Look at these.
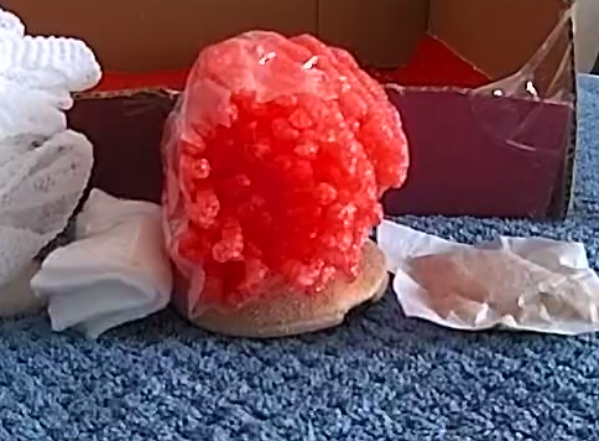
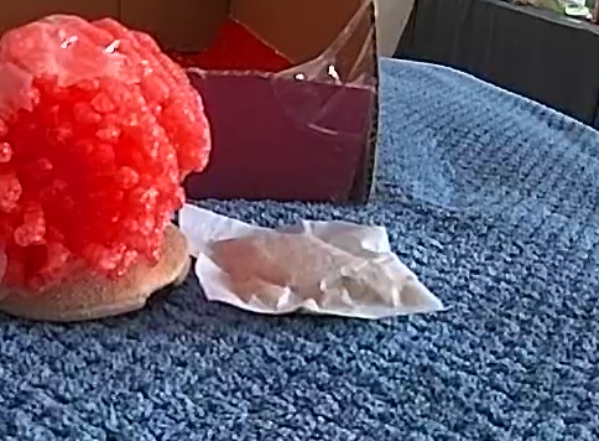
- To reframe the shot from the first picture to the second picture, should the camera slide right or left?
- right
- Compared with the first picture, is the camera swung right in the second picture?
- yes
